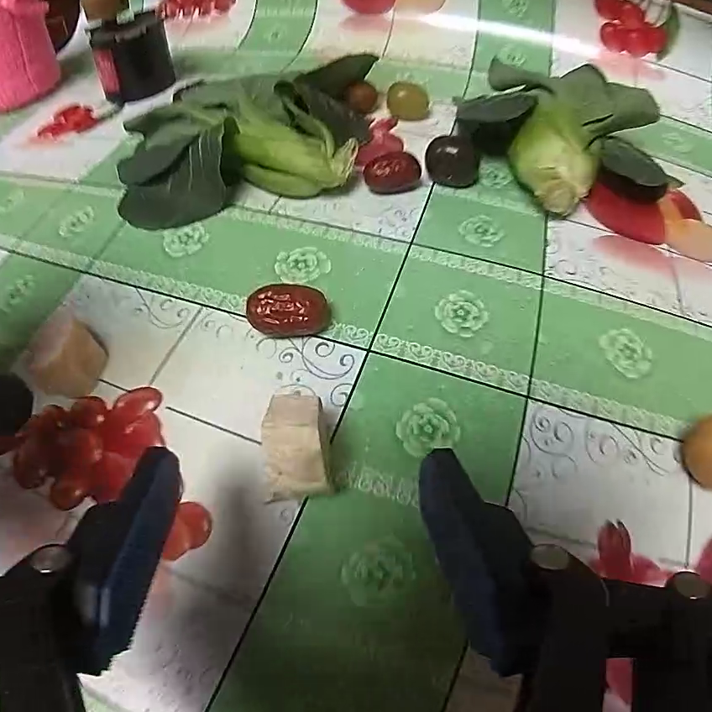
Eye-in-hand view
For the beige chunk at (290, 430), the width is 1.7 cm.
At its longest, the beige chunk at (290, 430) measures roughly 3.0 cm.
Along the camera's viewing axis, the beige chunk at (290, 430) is 13.5 cm out.
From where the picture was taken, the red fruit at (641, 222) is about 21.7 cm away.
